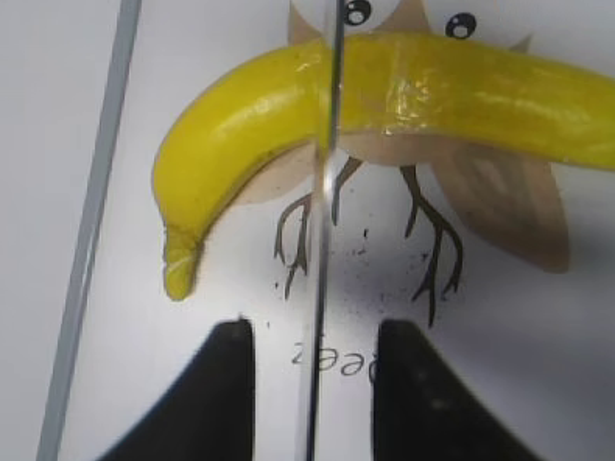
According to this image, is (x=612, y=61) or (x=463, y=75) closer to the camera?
(x=463, y=75)

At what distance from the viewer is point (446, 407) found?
9.2cm

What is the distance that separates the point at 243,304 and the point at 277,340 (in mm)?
19

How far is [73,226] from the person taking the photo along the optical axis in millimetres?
301

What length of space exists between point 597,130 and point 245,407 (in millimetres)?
177

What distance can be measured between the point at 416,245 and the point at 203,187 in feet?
0.265

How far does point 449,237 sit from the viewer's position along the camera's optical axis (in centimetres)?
28.0

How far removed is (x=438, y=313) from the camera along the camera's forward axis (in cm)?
28.2

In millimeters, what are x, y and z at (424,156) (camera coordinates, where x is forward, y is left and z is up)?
(279, -43, 27)

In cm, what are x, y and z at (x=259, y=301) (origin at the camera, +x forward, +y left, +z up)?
(29.0, 1.8, -2.7)

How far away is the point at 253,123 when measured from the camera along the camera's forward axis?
0.254 m

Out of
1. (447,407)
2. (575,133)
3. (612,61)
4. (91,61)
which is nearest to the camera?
(447,407)

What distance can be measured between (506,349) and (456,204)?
2.16 inches

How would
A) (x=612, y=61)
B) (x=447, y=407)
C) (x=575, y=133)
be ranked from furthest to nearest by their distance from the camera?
1. (x=612, y=61)
2. (x=575, y=133)
3. (x=447, y=407)

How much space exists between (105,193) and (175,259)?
0.139 ft

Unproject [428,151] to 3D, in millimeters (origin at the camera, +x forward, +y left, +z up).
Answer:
(279, -44, 29)

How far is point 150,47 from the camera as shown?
0.962ft

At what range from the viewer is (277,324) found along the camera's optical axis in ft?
0.950

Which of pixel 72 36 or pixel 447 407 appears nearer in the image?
pixel 447 407

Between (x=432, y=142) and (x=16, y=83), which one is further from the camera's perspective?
(x=16, y=83)

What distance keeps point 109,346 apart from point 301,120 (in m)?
0.119

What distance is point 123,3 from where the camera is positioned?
0.293 meters

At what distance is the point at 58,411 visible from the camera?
11.95 inches
